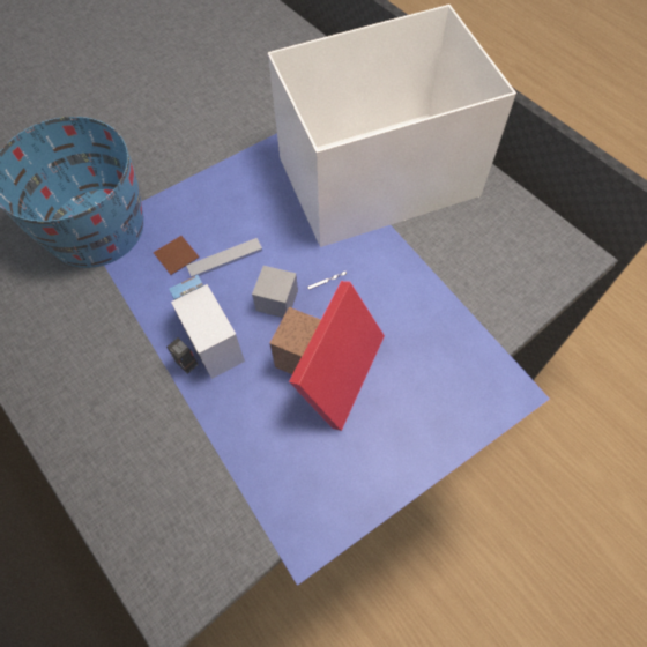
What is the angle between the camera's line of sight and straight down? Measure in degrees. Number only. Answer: 27
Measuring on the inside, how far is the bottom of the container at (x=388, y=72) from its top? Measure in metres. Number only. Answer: 0.220
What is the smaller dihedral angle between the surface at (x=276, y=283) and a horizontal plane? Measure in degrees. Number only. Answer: 0
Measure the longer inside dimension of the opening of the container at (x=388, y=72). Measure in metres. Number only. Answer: 0.296
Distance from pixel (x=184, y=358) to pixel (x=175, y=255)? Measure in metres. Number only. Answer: 0.217
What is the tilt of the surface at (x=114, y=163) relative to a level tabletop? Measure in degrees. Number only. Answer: 82
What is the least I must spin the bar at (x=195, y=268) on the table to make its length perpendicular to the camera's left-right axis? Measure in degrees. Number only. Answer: 66
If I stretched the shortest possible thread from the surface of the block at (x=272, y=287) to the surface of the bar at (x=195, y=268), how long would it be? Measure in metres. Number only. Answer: 0.061
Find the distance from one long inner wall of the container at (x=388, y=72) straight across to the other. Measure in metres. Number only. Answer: 0.207
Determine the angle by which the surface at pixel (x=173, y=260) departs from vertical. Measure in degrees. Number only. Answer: 90
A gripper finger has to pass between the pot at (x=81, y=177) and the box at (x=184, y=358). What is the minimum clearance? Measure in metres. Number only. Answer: 0.205
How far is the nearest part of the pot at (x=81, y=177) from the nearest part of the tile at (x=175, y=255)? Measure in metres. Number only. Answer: 0.035
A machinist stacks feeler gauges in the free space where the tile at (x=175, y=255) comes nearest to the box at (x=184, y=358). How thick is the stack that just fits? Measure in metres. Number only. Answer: 0.146
